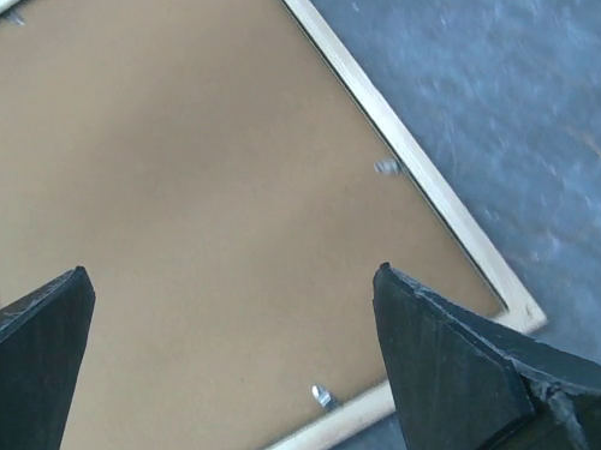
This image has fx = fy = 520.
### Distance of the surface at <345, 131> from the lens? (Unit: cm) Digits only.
37.2

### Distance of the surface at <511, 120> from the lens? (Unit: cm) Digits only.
36.8

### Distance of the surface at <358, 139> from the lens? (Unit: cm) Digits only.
37.0

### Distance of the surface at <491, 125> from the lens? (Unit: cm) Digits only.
36.9

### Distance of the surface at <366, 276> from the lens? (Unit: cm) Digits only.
34.6

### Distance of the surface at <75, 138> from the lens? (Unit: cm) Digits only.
38.6

